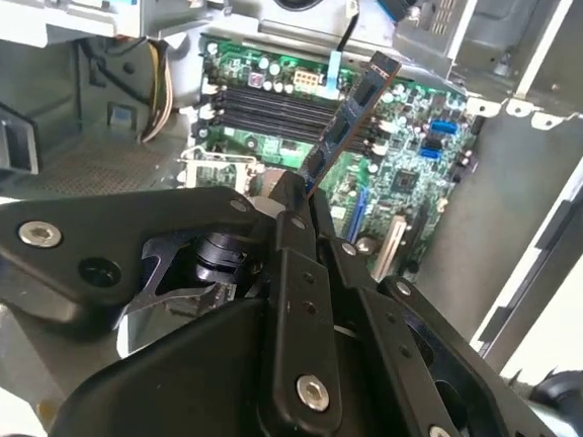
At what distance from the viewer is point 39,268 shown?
64mm

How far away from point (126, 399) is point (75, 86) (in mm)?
358

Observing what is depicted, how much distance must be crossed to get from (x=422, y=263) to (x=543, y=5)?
24.8cm

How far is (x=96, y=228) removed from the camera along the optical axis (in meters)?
0.08

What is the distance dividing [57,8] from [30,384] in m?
0.18

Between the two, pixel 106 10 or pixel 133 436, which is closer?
pixel 133 436

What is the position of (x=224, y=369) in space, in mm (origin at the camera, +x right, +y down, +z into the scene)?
(-12, 26, 69)

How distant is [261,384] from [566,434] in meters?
0.62

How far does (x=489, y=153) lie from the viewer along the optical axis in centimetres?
33.4

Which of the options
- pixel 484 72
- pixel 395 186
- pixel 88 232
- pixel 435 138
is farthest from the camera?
pixel 395 186

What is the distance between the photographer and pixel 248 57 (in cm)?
32.3

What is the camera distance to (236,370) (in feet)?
0.23

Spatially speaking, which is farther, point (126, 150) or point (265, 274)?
point (126, 150)

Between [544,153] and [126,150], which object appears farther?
[126,150]

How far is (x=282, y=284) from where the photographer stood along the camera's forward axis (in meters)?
0.09

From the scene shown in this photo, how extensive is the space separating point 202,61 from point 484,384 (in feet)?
1.02

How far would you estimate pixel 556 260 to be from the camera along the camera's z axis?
229mm

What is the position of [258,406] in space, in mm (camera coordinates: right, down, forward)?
(-5, 30, 65)

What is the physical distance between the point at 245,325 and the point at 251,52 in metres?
0.29

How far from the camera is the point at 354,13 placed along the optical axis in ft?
0.98

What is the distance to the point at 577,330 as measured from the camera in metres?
0.48

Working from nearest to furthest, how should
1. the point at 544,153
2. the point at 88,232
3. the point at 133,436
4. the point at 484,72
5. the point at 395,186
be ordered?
the point at 133,436 → the point at 88,232 → the point at 544,153 → the point at 484,72 → the point at 395,186

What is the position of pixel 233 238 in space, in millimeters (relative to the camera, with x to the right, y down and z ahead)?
(-16, 5, 110)
